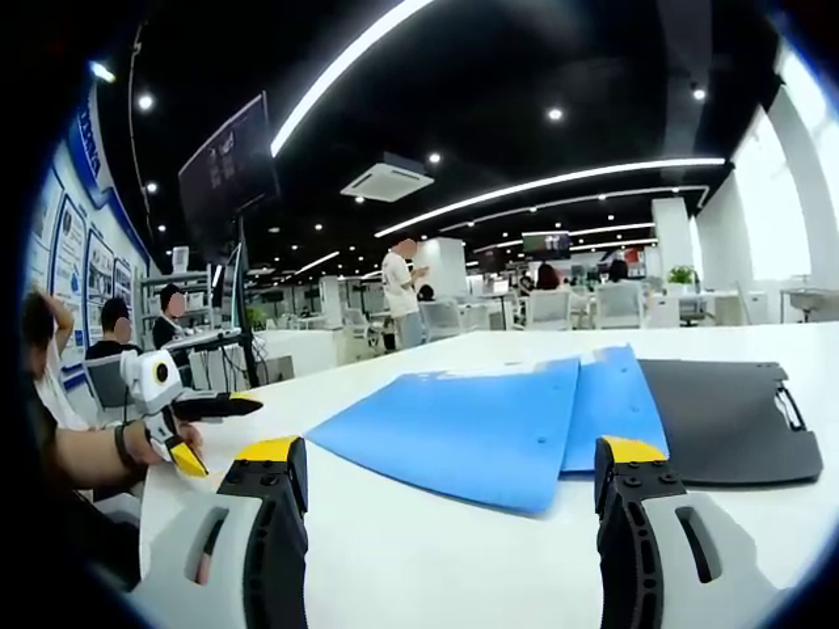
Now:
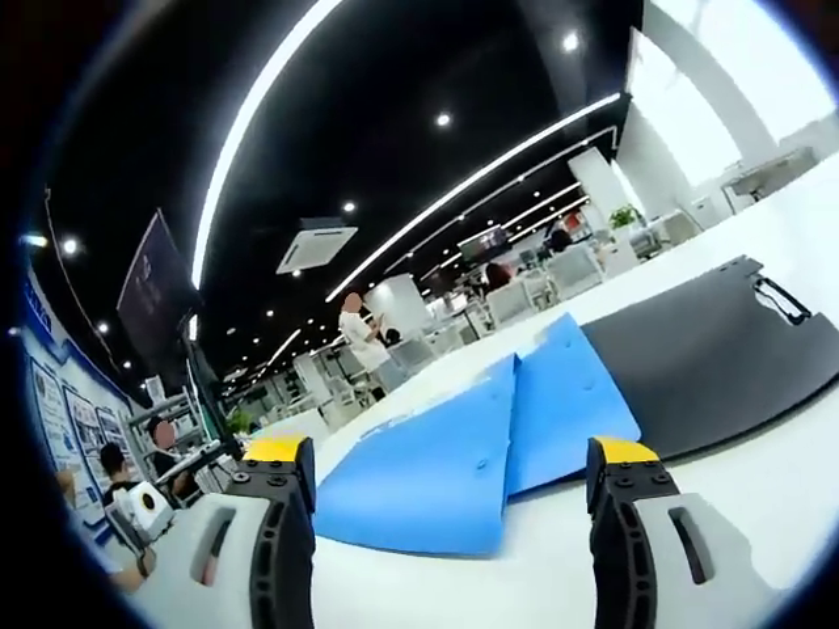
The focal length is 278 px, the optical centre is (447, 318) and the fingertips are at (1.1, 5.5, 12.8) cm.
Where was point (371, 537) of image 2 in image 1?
[404, 473]
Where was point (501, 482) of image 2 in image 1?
[559, 460]
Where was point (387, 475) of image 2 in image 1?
[431, 421]
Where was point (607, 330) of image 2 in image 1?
[656, 372]
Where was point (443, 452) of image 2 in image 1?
[500, 419]
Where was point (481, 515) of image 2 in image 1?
[536, 481]
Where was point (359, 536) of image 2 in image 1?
[390, 469]
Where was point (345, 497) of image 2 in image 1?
[376, 428]
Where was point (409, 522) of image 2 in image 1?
[456, 470]
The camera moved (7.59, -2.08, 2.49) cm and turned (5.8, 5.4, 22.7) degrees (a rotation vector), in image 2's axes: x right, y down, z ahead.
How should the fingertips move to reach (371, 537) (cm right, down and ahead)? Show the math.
In image 1: (404, 473)
Lens distortion: too large to triangulate
Depth by eye ≈ 17.8 cm
Right of the camera ≈ -6.6 cm
Down from the camera ≈ 19.1 cm
Offset = (right, down, depth) - fingertips = (-6.6, 19.1, 17.8) - (1.1, 5.5, 12.8) = (-7.7, 13.6, 5.0) cm
Would closing now pinch that exact spot? no
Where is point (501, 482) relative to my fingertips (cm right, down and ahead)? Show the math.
In image 1: (559, 460)
Lens distortion: too large to triangulate
Depth by eye ≈ 16.7 cm
Right of the camera ≈ 3.8 cm
Down from the camera ≈ 11.5 cm
Offset = (right, down, depth) - fingertips = (3.8, 11.5, 16.7) - (1.1, 5.5, 12.8) = (2.7, 6.0, 3.9) cm
Would closing now pinch that exact spot? no
